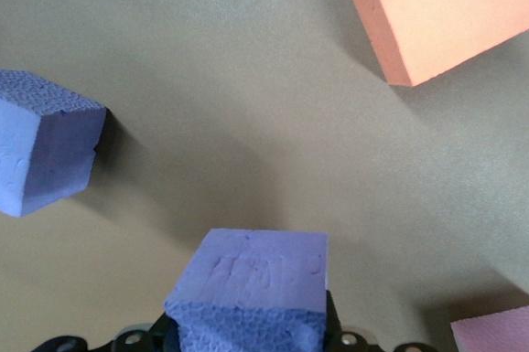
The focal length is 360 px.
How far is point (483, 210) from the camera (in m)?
0.215
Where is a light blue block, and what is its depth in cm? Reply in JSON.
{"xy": [33, 140], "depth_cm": 17.2}
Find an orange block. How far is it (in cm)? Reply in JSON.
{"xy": [457, 13], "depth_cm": 13.6}
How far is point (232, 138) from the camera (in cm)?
22.0
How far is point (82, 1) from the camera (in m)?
0.207
